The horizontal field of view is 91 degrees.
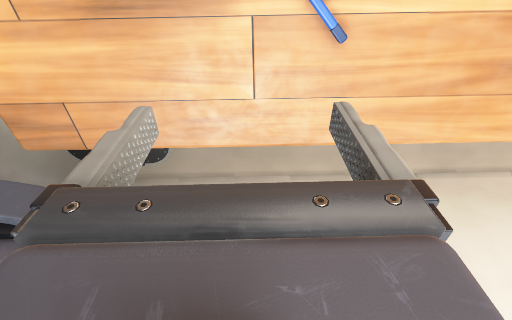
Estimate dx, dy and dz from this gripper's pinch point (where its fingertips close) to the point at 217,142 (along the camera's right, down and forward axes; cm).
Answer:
(-6.3, -0.6, 30.6)

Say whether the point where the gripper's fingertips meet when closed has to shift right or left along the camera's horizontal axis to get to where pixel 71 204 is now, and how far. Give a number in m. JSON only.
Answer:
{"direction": "left", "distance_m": 0.045}

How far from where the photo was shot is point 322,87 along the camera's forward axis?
404mm

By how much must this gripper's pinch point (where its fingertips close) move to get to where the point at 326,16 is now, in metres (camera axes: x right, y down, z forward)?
(0.101, -0.162, 0.172)

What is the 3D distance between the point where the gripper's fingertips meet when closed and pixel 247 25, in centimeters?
24.6

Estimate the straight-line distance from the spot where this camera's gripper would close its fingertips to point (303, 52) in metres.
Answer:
0.259

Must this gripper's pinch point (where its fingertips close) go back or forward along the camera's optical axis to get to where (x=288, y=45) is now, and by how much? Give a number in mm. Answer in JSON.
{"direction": "forward", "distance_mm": 204}

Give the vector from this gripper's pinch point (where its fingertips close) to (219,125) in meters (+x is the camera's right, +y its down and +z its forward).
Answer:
(-0.056, -0.034, 0.284)

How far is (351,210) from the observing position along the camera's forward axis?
70 mm

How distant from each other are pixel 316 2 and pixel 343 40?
0.063 meters

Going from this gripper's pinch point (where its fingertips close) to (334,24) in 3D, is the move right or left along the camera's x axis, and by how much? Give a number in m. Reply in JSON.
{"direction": "right", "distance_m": 0.113}

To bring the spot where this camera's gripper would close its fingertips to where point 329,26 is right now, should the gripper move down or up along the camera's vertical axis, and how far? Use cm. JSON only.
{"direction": "up", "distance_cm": 15.3}

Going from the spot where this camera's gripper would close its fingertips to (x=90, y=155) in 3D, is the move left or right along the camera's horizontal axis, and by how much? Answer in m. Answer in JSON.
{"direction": "left", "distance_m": 0.066}

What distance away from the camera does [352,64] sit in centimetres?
38.3

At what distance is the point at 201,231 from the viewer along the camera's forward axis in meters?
0.065

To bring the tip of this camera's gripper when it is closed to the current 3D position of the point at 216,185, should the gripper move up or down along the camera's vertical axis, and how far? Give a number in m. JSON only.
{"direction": "down", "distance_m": 0.035}

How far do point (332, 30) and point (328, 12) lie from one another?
2.3 centimetres

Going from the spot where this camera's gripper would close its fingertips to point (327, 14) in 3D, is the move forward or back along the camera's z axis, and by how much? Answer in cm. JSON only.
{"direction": "forward", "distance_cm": 17.1}

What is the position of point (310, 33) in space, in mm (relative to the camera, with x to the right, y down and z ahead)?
(77, -178, 356)
